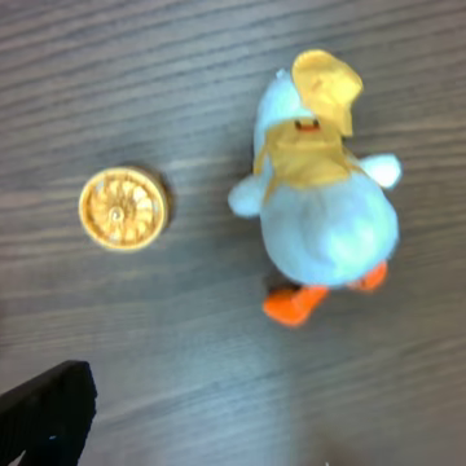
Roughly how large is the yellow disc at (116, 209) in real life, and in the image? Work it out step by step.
Real span ≈ 5.1 cm
Opposite edges: (79, 209), (167, 209)
Span in pixels = 167 − 79 = 88 px
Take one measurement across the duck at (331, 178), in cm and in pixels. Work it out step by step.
Real span ≈ 10.1 cm
Opposite edges: (232, 211), (396, 158)
Span in pixels = √((396 − 232)² + (211 − 158)²) = 172 px
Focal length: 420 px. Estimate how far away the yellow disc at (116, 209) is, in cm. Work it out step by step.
Depth = focal length × real span / span in pixels = 420 × 5.1 / 88 = 24.3 cm
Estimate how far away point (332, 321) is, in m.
0.31
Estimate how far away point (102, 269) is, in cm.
28.1
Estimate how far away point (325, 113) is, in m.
0.23
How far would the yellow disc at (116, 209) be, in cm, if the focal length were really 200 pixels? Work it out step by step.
Depth = focal length × real span / span in pixels = 200 × 5.1 / 88 = 11.6 cm
